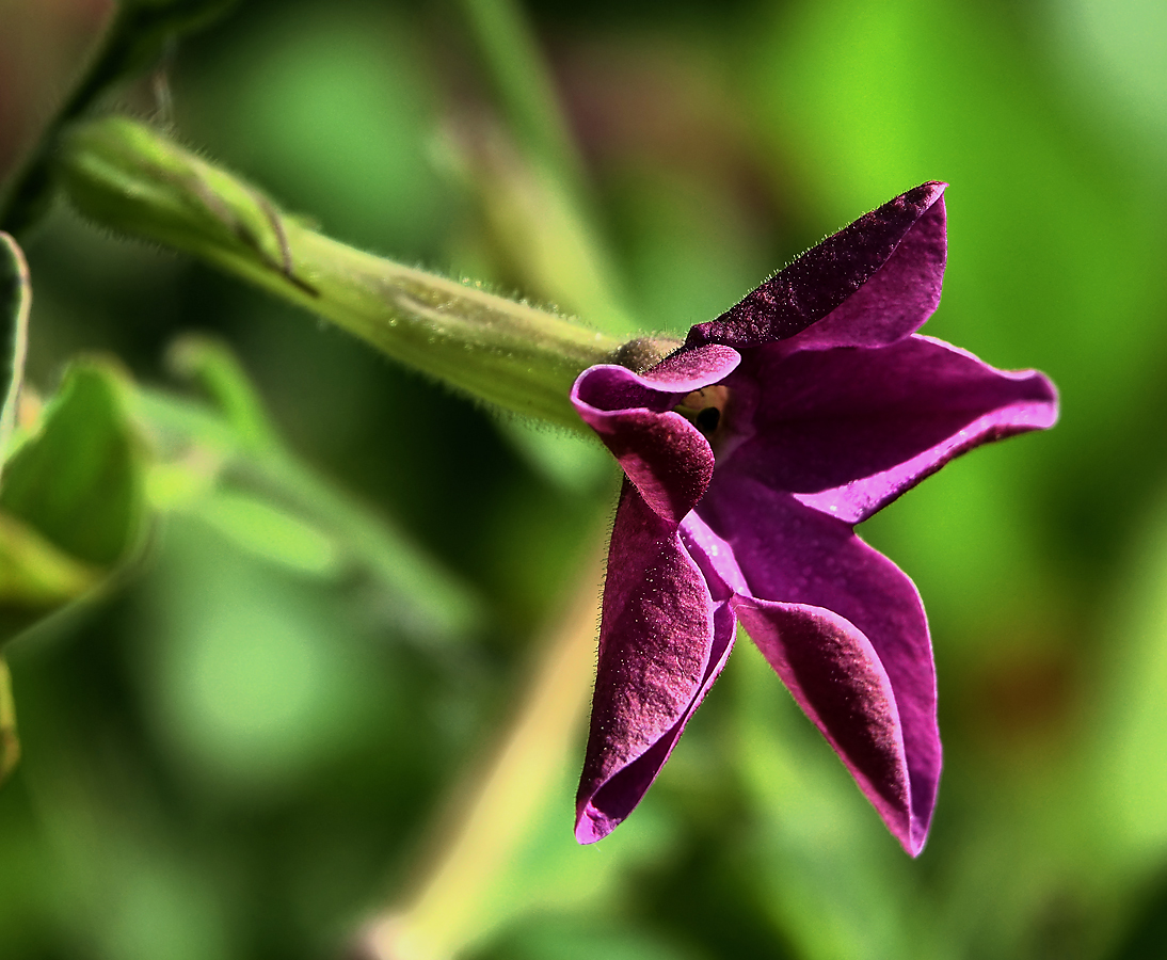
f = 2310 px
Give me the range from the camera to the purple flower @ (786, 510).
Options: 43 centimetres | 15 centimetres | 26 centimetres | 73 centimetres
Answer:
15 centimetres
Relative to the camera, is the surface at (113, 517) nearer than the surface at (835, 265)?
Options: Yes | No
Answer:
No
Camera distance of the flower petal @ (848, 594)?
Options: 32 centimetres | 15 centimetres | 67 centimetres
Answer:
15 centimetres
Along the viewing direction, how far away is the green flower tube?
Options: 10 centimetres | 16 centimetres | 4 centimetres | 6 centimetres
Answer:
16 centimetres
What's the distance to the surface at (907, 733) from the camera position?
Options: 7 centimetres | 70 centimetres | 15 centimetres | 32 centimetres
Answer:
15 centimetres
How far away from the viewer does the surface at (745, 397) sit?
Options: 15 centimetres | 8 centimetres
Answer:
15 centimetres
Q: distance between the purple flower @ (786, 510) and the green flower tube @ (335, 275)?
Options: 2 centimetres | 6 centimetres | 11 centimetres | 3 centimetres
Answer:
3 centimetres
